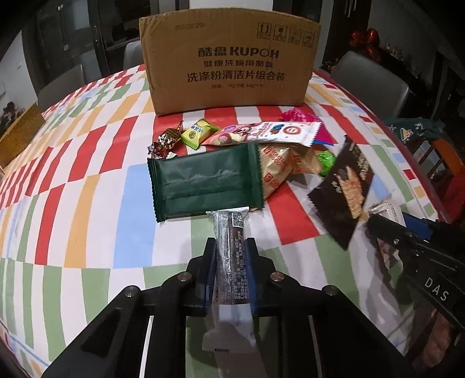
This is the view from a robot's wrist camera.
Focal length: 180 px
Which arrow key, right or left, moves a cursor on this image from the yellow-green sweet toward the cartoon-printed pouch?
Right
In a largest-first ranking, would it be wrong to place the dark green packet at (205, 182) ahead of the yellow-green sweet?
No
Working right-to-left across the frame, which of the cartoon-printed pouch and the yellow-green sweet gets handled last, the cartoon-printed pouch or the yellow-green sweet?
The yellow-green sweet
